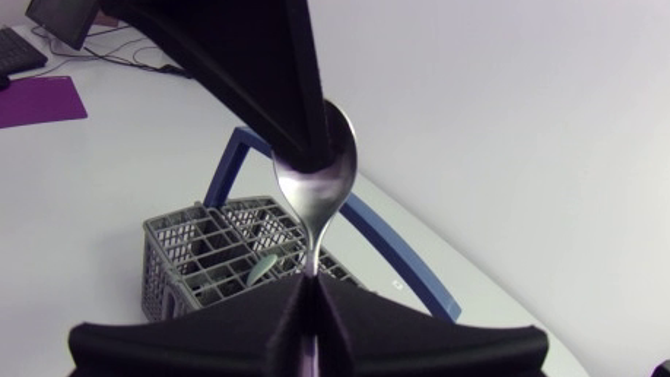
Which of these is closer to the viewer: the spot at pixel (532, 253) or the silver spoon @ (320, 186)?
The silver spoon @ (320, 186)
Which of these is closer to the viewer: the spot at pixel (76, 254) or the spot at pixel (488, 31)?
The spot at pixel (76, 254)
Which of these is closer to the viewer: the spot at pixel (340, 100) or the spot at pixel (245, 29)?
The spot at pixel (245, 29)
